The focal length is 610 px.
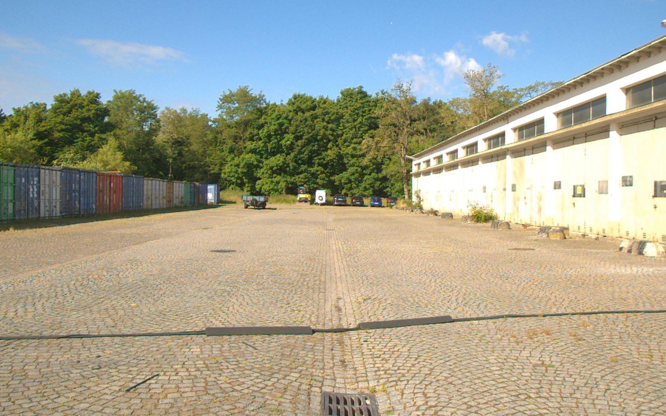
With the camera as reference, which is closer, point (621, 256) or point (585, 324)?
point (585, 324)

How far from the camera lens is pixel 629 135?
19799mm

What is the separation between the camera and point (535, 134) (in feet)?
94.1

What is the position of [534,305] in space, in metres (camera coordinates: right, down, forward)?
(2.78, 1.28, 8.34)

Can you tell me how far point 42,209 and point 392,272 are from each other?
76.9 feet

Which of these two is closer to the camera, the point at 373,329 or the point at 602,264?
the point at 373,329

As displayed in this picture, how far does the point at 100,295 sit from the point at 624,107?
17.8 meters

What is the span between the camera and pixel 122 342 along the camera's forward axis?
6.31 m

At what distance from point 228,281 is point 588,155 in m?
17.1

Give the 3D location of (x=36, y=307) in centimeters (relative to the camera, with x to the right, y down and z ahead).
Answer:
(-401, 128, 818)

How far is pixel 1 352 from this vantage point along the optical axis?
5.84 metres

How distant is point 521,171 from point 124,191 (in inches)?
1057

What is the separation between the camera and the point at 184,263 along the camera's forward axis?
13404mm

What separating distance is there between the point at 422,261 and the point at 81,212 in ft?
86.5

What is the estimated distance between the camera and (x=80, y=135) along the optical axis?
76417 mm

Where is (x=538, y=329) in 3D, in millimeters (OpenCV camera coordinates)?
(2324, 1310, 6855)

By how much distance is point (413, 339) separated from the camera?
662 cm

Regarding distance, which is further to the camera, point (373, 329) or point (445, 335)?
point (373, 329)

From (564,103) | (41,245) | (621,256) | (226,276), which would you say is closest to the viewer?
(226,276)

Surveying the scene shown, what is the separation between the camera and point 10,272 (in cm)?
1208

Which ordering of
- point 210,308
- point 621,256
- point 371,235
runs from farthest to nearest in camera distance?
point 371,235, point 621,256, point 210,308

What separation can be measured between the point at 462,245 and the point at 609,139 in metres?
7.70

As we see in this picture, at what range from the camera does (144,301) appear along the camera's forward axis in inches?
341
